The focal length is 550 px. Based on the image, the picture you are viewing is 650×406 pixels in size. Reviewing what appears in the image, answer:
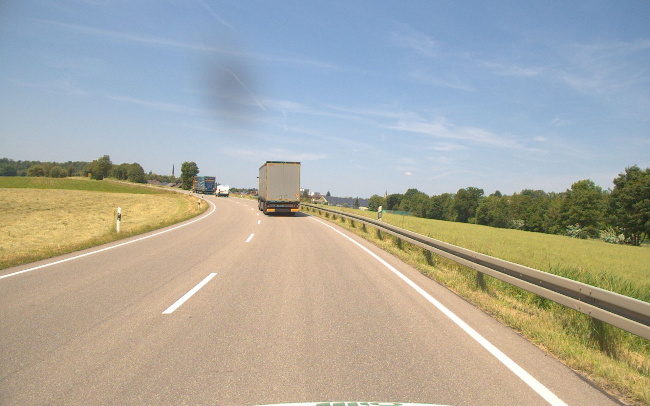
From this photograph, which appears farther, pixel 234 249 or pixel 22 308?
pixel 234 249

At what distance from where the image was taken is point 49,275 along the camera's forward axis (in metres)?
10.6

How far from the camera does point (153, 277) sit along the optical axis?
34.6 feet

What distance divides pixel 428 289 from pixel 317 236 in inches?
494

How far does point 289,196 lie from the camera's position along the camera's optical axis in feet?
132

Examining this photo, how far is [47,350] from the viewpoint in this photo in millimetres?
5428

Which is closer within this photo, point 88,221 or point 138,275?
point 138,275

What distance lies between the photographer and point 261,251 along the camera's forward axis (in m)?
15.6

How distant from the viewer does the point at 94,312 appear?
7.30 metres

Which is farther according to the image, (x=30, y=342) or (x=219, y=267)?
(x=219, y=267)

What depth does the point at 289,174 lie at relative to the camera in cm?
4026

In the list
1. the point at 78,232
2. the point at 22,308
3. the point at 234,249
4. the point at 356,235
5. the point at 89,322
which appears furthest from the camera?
the point at 78,232

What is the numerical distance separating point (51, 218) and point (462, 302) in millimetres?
39220

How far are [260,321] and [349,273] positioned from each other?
464cm

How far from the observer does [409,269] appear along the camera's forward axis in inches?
476

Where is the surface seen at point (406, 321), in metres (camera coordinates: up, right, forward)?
(-1.47, 0.96, 6.93)

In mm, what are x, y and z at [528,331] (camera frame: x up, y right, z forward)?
(-1513, 2380, 6567)

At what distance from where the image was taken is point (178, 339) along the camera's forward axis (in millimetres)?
5959

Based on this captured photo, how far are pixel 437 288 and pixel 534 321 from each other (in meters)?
2.89

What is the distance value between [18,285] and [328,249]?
8.97 meters

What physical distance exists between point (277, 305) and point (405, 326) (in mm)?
2075

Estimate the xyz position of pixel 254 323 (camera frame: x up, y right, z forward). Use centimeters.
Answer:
(-145, -93, 669)

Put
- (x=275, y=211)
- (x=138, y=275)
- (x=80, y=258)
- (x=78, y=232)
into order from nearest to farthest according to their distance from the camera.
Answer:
(x=138, y=275) → (x=80, y=258) → (x=78, y=232) → (x=275, y=211)
